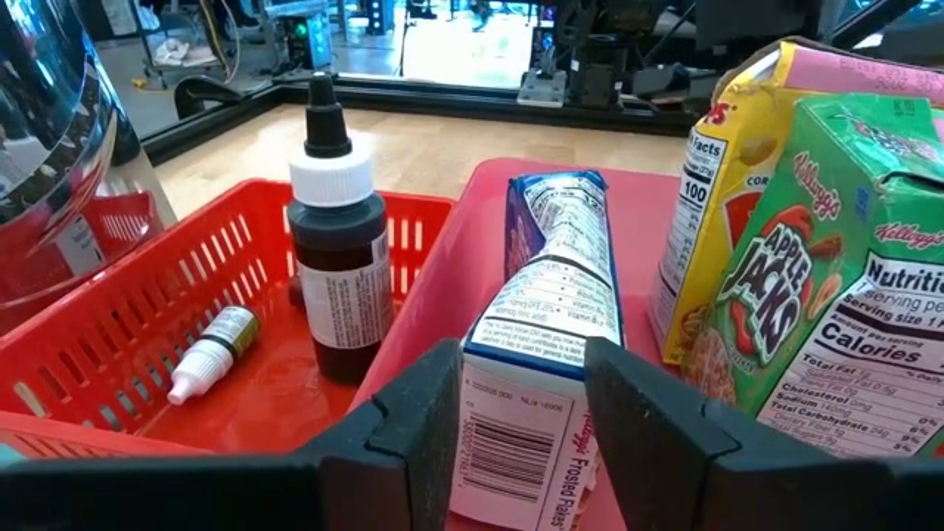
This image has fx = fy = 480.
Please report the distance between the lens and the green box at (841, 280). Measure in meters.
Approximately 0.104 meters.
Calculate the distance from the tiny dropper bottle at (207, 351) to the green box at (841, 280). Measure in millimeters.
Approximately 210 millimeters.
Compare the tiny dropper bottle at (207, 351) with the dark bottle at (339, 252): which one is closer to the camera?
The dark bottle.
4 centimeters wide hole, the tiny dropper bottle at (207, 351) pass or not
Yes.
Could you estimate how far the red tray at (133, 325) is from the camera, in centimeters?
Approximately 17.5 centimeters.
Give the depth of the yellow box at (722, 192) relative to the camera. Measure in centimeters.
Approximately 17.2 centimeters.
